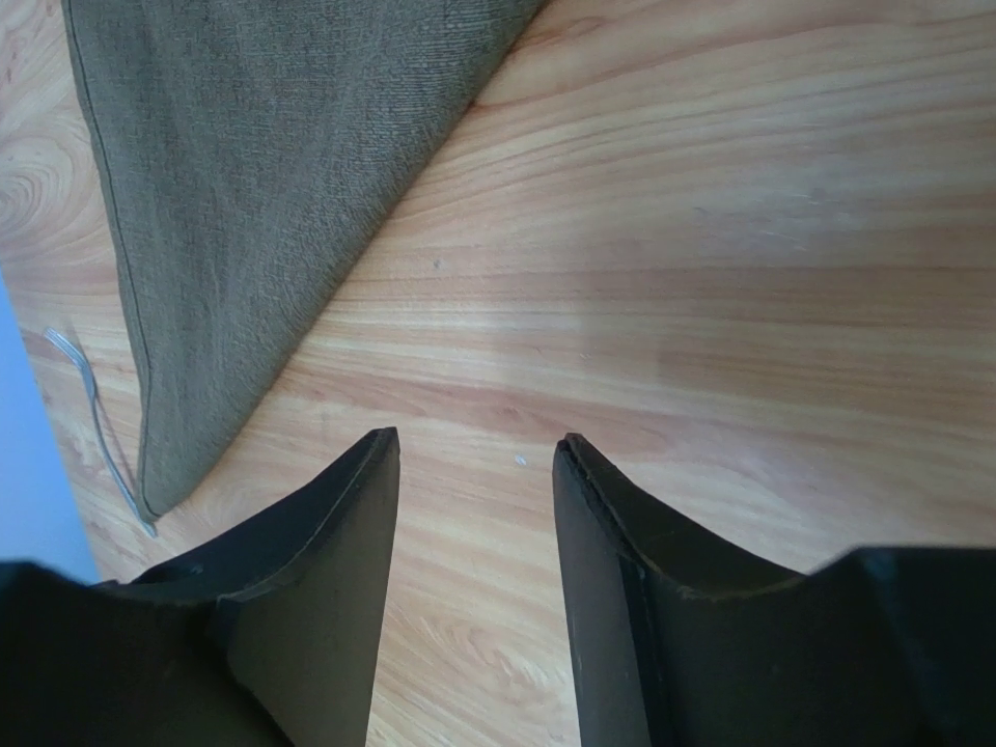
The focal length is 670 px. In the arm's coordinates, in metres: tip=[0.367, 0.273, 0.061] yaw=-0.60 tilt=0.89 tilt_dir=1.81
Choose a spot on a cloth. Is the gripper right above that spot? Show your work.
Cloth: at (274, 107)
Going straight down, the gripper lands at: (586, 394)
Gap right in the image ≈ -0.131 m
Gap up in the image ≈ 0.076 m
Image right, in the arm's axes = (cos(yaw), sin(yaw)) = (cos(-0.60), sin(-0.60)) = (0.825, -0.565)
Image up, in the arm's axes = (-sin(yaw), cos(yaw)) = (0.565, 0.825)
Move = gap right · image right + gap up · image up = -0.131 · (0.825, -0.565) + 0.076 · (0.565, 0.825) = (-0.065, 0.137) m
Target = tip + move = (0.367, 0.273) + (-0.065, 0.137) = (0.302, 0.410) m
Length of the move = √((-0.065)² + 0.137²) = 0.152 m
Lined up (within 0.02 m)? 0.152 ≥ 0.02, so no
